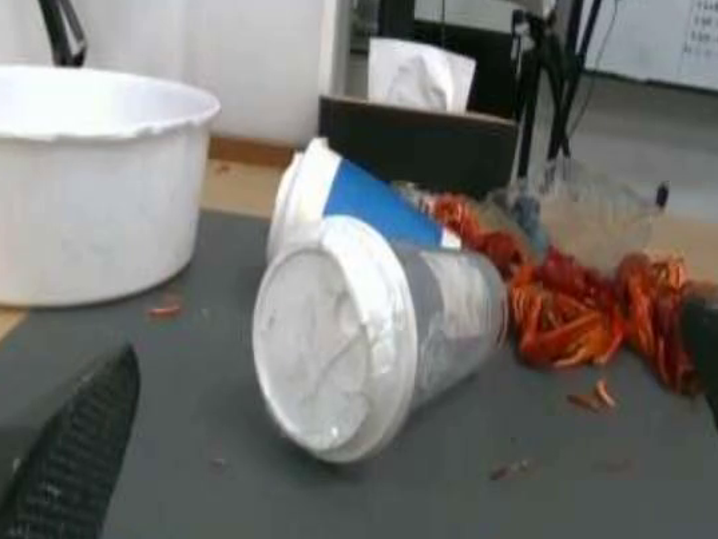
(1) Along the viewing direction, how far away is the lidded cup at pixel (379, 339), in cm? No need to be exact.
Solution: 28 cm.
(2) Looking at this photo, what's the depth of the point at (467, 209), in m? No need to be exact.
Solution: 0.62 m.
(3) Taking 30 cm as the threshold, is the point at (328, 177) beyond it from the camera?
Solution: Yes.
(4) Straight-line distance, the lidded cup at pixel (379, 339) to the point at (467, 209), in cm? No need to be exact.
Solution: 36 cm.
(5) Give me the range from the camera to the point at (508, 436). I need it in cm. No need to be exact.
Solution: 36 cm.
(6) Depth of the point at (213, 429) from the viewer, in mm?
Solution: 331 mm.
